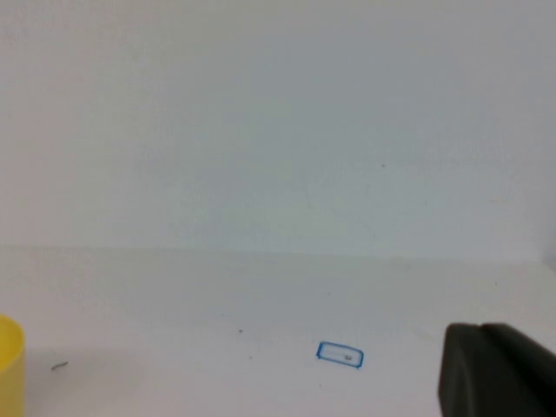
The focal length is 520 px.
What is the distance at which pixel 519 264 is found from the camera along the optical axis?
0.666m

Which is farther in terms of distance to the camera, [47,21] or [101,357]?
[47,21]

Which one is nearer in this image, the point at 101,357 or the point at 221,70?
the point at 101,357

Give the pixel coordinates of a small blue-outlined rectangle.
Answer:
(339, 354)

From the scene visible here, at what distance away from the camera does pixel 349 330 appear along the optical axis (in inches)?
19.65

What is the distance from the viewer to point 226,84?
56.8cm

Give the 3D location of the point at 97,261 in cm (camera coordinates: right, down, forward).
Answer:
(-19.3, 5.3, 58.7)

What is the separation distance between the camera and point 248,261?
24.16 inches

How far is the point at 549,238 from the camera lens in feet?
2.169

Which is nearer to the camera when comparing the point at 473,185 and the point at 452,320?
the point at 452,320

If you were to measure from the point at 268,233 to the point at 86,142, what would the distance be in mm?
233

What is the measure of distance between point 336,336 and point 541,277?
30.7cm

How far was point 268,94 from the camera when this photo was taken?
0.574 m

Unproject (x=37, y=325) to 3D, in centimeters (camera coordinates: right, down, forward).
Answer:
(-20.5, 9.8, 46.6)

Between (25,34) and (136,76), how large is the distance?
0.382 ft

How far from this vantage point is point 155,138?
589mm

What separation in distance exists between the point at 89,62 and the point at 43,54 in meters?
0.047

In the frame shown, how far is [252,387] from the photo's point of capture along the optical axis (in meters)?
0.414

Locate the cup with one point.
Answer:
(11,365)
